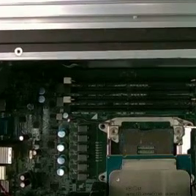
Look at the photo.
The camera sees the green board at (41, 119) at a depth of 33.3 cm.
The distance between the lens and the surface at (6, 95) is 33.7 cm.
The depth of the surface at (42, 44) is 17.9 cm.
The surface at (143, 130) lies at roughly 31.4 cm from the camera.
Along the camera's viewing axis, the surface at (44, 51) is 17.9 cm out.
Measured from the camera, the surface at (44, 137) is 33.3 cm away.
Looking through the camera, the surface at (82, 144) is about 32.1 cm away.
